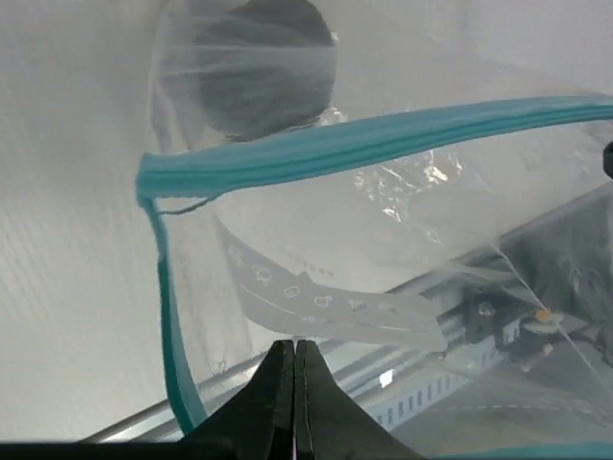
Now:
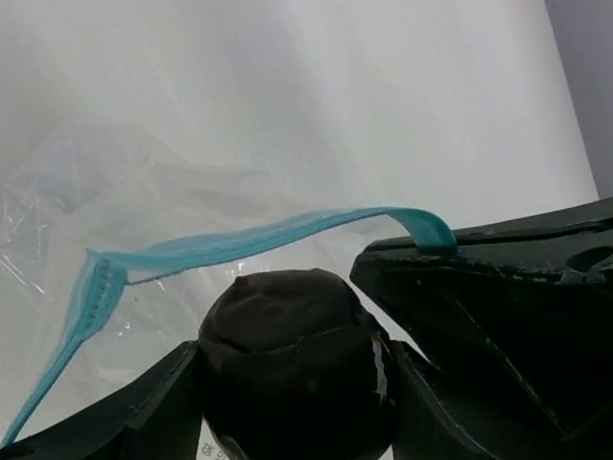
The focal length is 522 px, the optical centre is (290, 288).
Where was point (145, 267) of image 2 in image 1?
moved
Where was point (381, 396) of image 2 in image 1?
moved
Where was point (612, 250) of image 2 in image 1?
moved
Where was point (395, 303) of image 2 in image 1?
moved
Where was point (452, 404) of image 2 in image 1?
on the gripper
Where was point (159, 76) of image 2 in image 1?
out of view
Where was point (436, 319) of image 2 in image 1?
moved
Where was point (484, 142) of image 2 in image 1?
out of view
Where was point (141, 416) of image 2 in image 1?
on the gripper
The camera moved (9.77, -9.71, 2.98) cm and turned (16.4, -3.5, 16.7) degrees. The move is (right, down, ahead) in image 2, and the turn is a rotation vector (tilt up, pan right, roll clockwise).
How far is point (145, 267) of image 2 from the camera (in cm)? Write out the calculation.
Match in image 1: it moved, so can't triangulate
Depth by eye ~ 15.3 cm
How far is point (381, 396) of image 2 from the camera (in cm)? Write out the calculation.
Match in image 1: it moved, so can't triangulate
Depth by eye ~ 12.5 cm
